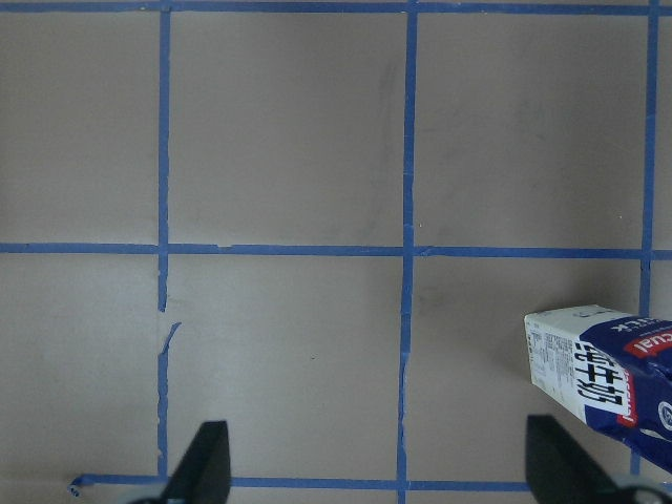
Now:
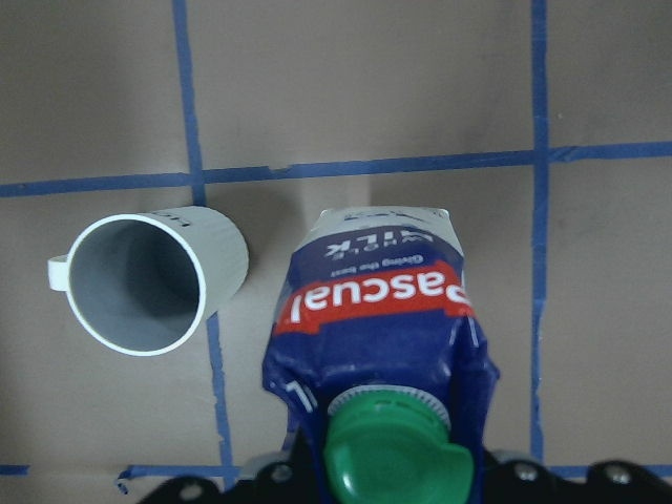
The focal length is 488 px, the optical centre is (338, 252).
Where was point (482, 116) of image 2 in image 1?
[369, 221]
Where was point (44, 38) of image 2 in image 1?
[58, 139]
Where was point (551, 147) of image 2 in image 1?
[415, 245]
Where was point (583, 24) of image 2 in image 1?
[436, 167]
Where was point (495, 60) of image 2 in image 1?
[378, 185]
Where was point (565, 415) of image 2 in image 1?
[423, 441]
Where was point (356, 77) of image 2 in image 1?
[284, 187]
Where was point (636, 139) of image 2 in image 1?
[471, 244]
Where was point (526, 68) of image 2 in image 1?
[399, 192]
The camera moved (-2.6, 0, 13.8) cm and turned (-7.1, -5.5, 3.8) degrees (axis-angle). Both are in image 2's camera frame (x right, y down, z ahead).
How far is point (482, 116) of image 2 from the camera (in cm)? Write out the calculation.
In image 1: (369, 221)
Lens distortion: small
Without the rotation = (369, 221) rotated by (7.1, 5.5, -3.8) degrees = (413, 155)
Disparity in x = 413 − 482 = -69 px
Pixels from centre = 413 − 338 = 75 px
Depth = (focal length × move right − pixels from centre × move ahead) / disparity = (488 × (-2.6) − 75 × 13.8) / (-69) = (-1268.8 − 1035) / (-69) = -2303.8 / (-69) = 33.4 cm
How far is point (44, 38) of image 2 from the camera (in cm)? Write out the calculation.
In image 1: (58, 139)
Lens distortion: small
Without the rotation = (58, 139) rotated by (7.1, 5.5, -3.8) degrees = (100, 98)
Disparity in y = 98 − 38 = 60 px
Pixels from centre = 98 − 252 = -154 px
Depth = (focal length × move down − pixels from centre × move ahead) / disparity = (488 × 0 − (-154) × 13.8) / 60 = (0 − (-2125.2)) / 60 = 2125.2 / 60 = 35.4 cm
